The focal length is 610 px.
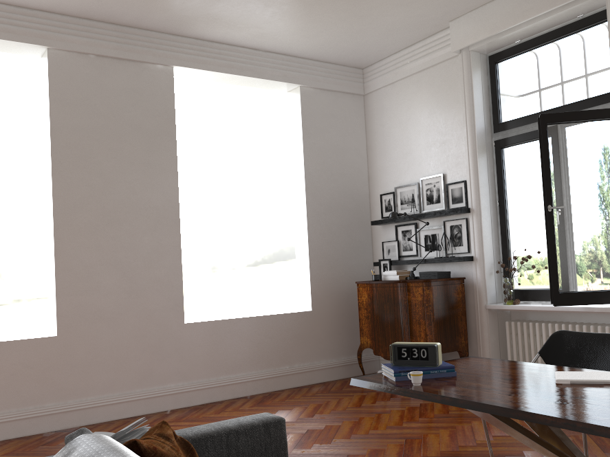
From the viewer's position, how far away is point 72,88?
6.08 metres

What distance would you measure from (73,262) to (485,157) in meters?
4.40

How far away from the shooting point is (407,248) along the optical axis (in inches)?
291

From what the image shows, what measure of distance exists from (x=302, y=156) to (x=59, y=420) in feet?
13.0

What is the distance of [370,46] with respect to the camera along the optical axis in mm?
7305

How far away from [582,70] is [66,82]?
16.4 feet

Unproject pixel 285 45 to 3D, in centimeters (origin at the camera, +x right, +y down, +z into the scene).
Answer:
(-22, -213, 713)

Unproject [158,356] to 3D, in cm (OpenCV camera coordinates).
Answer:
(-152, 132, 631)

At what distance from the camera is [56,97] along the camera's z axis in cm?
599

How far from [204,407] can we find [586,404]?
4.59m

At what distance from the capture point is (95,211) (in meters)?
6.10

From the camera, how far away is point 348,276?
7.75 metres

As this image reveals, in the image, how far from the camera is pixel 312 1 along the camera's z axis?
602 cm

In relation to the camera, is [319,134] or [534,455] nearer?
[534,455]

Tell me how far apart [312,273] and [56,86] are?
3.47 meters

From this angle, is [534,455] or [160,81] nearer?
[534,455]

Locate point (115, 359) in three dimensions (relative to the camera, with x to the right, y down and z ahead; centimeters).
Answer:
(-189, 131, 606)

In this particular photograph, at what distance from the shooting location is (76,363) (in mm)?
5865

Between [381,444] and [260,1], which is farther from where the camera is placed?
[260,1]

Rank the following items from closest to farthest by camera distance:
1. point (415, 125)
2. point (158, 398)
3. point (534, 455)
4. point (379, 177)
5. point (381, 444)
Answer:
1. point (534, 455)
2. point (381, 444)
3. point (158, 398)
4. point (415, 125)
5. point (379, 177)

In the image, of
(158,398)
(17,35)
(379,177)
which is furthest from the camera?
(379,177)

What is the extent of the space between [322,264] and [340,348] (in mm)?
1071

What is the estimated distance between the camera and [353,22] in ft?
21.6
